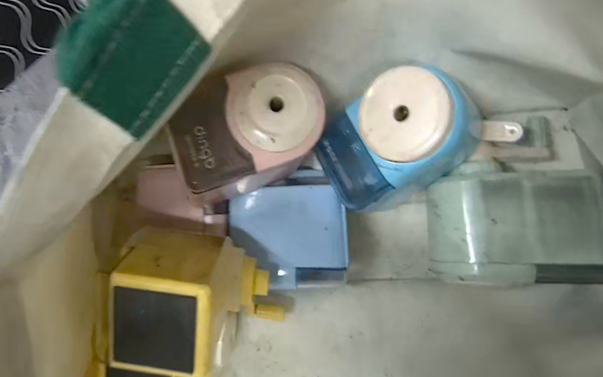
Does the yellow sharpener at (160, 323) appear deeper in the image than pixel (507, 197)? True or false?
False.
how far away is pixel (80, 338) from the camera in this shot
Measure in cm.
~19.1 cm.
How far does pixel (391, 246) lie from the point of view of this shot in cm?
~32.4 cm.
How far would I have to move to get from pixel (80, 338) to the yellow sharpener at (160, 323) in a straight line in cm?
~3.8 cm.
